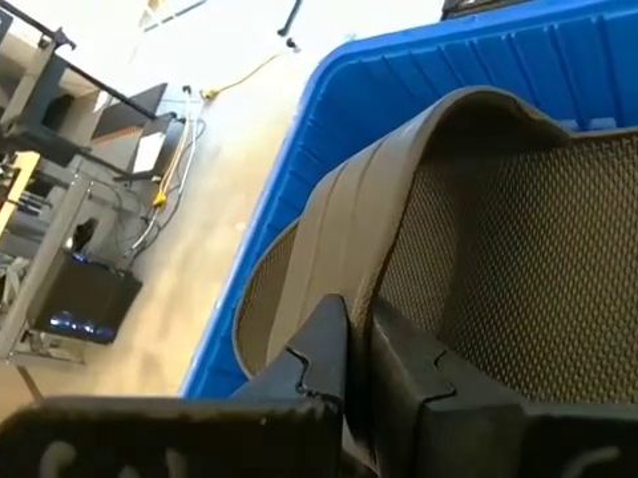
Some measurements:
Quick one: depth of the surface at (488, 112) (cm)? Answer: Around 14.5 centimetres.
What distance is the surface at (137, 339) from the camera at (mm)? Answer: Around 2590 millimetres.
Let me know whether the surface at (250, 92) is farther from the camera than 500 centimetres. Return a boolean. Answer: False
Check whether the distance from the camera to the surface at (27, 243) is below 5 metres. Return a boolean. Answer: True
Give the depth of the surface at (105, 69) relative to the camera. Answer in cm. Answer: Around 496.4 centimetres.
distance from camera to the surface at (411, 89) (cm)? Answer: Around 47.6 centimetres.
